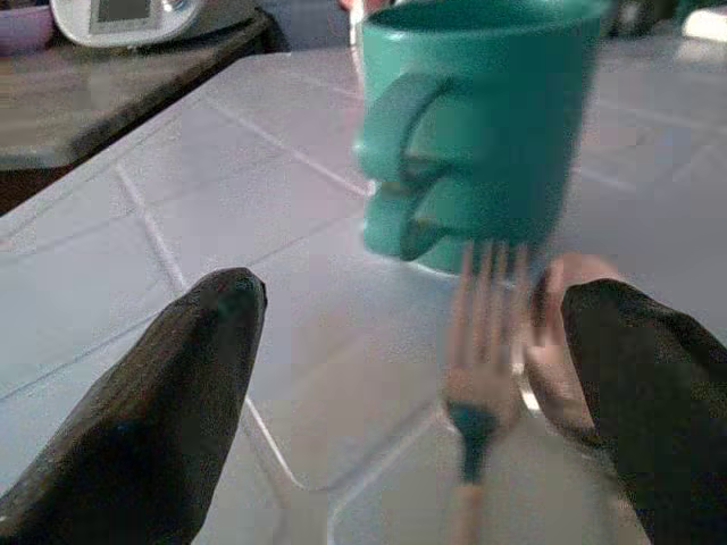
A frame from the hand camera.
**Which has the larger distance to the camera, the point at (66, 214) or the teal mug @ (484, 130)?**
The point at (66, 214)

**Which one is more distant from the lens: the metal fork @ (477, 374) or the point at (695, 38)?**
The point at (695, 38)

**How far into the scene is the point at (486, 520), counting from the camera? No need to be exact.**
Approximately 11cm

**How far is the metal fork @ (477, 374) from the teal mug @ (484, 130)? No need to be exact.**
Approximately 7cm

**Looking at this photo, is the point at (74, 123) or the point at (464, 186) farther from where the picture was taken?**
The point at (74, 123)

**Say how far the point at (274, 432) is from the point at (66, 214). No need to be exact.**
Approximately 22cm

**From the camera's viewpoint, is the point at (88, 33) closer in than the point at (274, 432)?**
Nope

